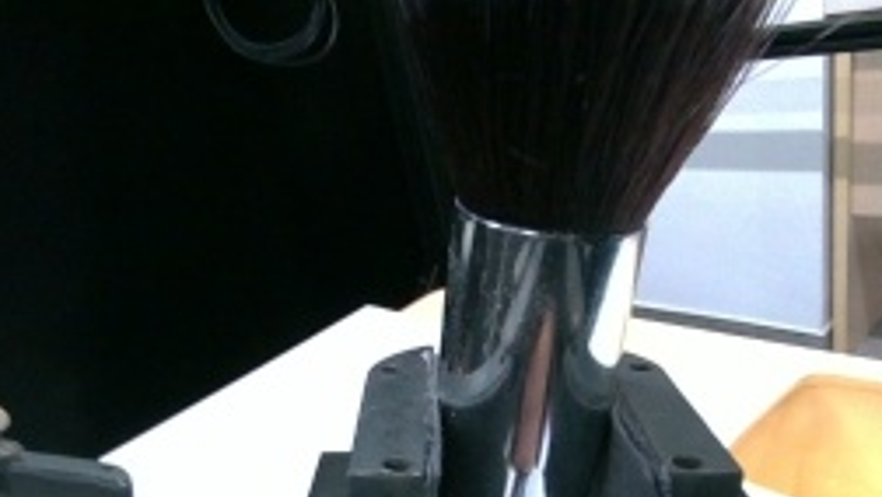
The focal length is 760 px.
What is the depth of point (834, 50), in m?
1.01
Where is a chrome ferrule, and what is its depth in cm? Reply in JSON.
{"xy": [540, 288], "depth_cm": 7.7}
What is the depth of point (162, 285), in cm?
143.3
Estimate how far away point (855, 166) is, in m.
1.36
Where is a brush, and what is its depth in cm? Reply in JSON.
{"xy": [586, 43], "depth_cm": 6.4}
